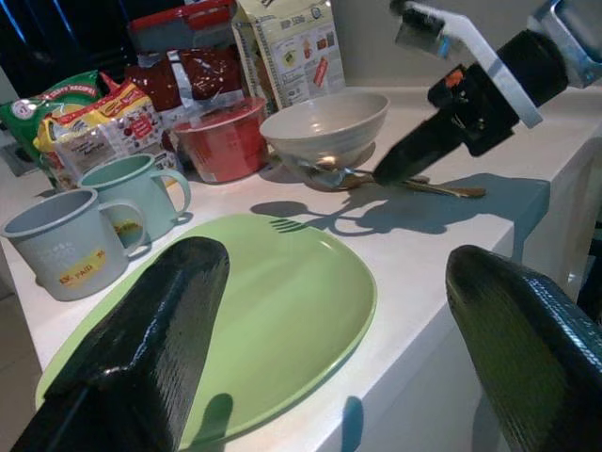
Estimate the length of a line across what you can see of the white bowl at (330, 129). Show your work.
Real size ≈ 14.3 cm
Opposite edges: (261, 129), (378, 129)
Apparent size = 378 - 261 = 117 px
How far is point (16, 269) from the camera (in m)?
0.417
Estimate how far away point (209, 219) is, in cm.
42.8
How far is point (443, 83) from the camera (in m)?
0.251
